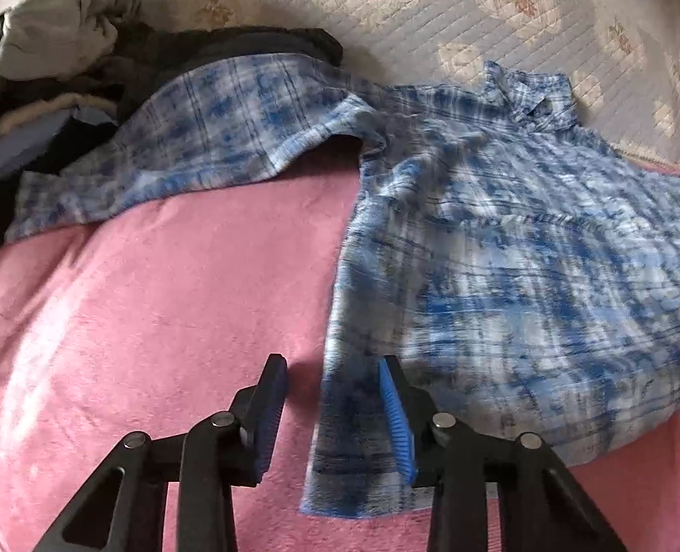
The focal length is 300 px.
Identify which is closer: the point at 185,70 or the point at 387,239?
the point at 387,239

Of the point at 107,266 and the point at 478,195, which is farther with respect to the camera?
the point at 478,195

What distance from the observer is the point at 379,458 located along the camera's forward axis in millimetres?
97

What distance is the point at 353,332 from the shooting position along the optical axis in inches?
5.07

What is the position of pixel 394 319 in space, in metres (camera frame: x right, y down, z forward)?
(0.026, 0.021, 0.141)

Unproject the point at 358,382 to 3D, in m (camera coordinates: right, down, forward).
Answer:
(0.008, 0.042, 0.116)

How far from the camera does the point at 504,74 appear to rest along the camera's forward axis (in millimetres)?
375

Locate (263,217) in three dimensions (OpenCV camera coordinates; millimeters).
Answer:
(-52, -40, 199)

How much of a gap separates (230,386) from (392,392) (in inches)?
2.81

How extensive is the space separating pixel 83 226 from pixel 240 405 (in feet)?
0.94

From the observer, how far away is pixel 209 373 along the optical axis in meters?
0.12

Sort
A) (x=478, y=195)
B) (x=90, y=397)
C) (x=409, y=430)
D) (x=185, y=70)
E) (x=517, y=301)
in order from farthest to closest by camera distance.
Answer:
(x=185, y=70) > (x=478, y=195) > (x=517, y=301) > (x=90, y=397) > (x=409, y=430)

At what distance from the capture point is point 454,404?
0.371 ft

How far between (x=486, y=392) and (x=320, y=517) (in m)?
0.09

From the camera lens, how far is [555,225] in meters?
0.21

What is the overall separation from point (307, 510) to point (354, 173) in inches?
9.03

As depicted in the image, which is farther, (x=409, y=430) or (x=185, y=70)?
(x=185, y=70)

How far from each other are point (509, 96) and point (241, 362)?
21.10 inches

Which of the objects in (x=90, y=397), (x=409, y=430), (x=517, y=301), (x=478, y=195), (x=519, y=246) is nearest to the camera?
(x=409, y=430)

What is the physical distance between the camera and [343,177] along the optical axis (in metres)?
0.23

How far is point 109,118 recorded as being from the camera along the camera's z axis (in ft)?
1.04

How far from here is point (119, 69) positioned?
1.107ft

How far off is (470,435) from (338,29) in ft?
1.97
